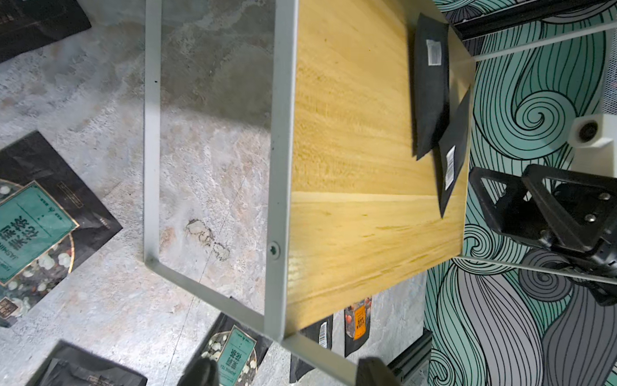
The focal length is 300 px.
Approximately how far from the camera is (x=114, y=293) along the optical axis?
0.214 m

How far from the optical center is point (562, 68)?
0.682m

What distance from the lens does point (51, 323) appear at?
185 millimetres

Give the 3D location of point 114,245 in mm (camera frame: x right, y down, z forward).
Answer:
(-147, 38, 213)

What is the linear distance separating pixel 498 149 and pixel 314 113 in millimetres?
762

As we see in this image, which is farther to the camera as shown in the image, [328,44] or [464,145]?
[464,145]

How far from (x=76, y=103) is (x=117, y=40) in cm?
5.3

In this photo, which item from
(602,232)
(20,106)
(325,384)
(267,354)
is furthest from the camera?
(325,384)

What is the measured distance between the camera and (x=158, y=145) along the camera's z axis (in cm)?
23.6

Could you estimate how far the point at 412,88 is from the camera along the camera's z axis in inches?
8.46

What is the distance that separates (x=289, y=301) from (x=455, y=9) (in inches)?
32.70

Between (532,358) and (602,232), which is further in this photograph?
(532,358)

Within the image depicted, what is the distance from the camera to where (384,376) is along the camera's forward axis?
0.271 feet

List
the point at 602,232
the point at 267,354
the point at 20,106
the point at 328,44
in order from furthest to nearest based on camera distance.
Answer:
the point at 267,354 → the point at 602,232 → the point at 20,106 → the point at 328,44

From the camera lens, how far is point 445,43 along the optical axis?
247mm

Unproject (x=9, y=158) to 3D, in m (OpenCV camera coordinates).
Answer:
(-0.181, -0.019, 0.167)

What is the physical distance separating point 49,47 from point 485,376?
963 mm

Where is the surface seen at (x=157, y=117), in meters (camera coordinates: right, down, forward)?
(-0.123, -0.057, 0.234)

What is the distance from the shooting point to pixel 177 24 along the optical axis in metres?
0.246

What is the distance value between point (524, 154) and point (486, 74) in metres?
0.203

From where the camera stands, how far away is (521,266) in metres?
0.711

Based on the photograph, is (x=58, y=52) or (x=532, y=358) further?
(x=532, y=358)

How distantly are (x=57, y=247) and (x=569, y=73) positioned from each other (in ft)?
2.975
